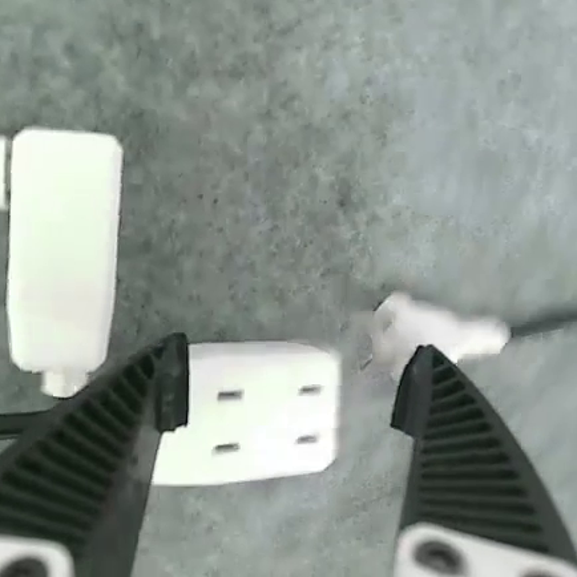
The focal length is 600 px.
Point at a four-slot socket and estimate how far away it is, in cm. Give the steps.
Location: (258, 419)
Opposite edges: (246, 342), (246, 480)
Apparent span = 480 - 342 = 138 px
Actual span: about 3.6 cm
Distance = focal length * actual span / apparent span = 600 * 3.6 / 138 = 15.7 cm
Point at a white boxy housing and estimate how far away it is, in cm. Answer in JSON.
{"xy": [65, 253], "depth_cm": 12.9}
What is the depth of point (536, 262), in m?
0.197
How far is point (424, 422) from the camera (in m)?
0.101
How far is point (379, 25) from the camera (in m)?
0.177
